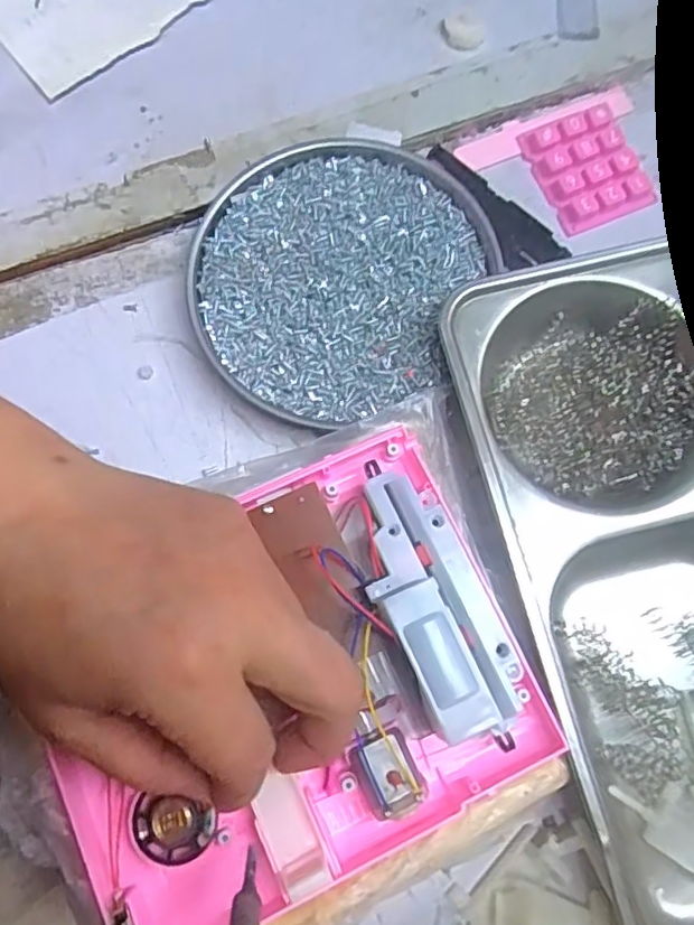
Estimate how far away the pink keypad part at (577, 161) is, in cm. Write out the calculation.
Edge pixels: (560, 117), (615, 220)
True span ≈ 5.7 cm
Span in the image = √((615 - 560)² + (220 - 117)²) = 117 px
Focal length ≈ 670 px
Depth = focal length × true span / span in the image = 670 × 5.7 / 117 = 32.6 cm
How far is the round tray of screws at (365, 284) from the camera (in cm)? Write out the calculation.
Edge pixels: (186, 268), (504, 268)
True span ≈ 14.4 cm
Span in the image = 504 - 186 = 318 px
Depth = focal length × true span / span in the image = 670 × 14.4 / 318 = 30.3 cm
